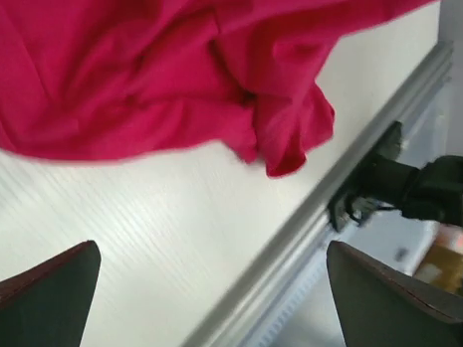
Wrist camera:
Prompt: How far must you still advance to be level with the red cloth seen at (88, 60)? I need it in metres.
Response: 0.127

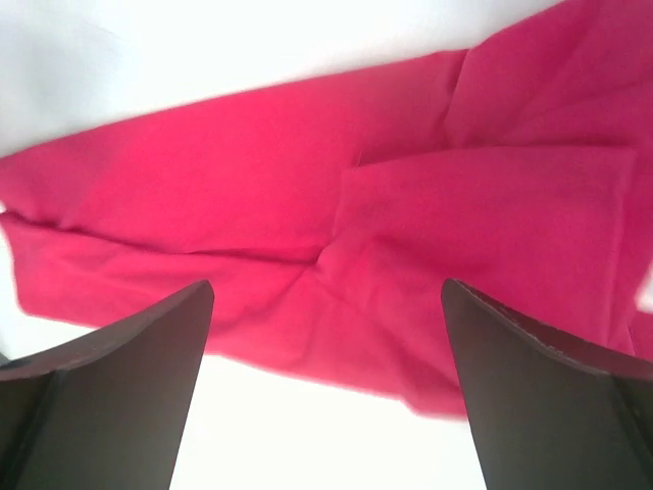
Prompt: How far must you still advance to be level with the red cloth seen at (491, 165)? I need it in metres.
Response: 0.100

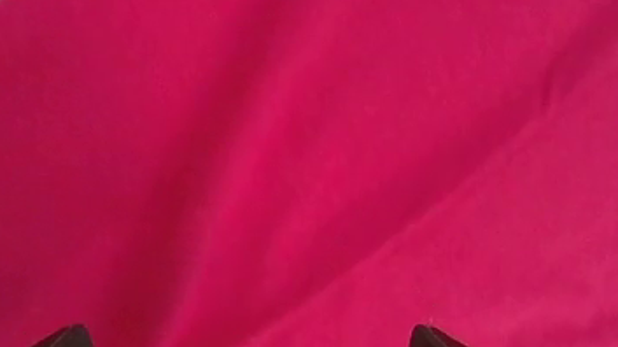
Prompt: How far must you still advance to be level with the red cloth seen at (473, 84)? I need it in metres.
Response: 0.113

